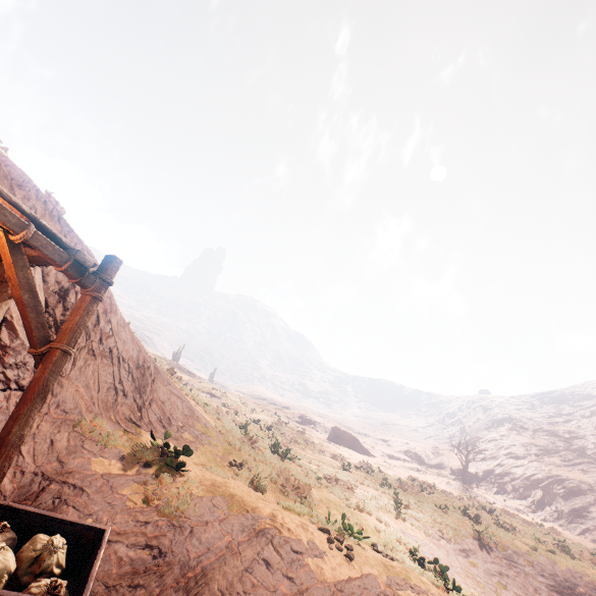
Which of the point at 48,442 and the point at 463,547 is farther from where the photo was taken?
the point at 463,547

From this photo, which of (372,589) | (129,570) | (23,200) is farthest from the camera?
(23,200)

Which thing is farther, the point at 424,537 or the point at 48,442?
the point at 424,537

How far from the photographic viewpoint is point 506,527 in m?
21.0

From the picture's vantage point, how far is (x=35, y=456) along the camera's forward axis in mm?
5457

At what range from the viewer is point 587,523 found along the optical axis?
3325 centimetres

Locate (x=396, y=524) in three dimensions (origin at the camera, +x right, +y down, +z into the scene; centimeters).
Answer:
(394, 906, 1316)

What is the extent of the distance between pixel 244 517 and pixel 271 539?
2.08ft

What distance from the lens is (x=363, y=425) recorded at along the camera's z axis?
76594 millimetres

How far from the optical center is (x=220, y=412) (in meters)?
17.3

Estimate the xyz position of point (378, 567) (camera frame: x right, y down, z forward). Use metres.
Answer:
(1.37, 4.62, 5.62)

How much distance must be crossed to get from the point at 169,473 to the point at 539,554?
19108 mm

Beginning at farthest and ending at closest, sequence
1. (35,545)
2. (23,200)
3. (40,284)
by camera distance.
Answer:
(23,200)
(40,284)
(35,545)

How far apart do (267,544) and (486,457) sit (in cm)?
6225

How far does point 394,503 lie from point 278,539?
12.2m

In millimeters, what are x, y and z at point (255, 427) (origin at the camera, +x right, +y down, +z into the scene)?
(-3521, 10576, 26575)

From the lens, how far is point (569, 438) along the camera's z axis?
55.5 metres

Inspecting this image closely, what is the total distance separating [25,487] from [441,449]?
69593mm

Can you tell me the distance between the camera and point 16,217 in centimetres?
397

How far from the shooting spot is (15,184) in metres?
8.19

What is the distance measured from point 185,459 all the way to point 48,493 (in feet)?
9.51

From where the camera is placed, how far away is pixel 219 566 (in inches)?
182

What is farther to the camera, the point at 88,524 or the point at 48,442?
the point at 48,442
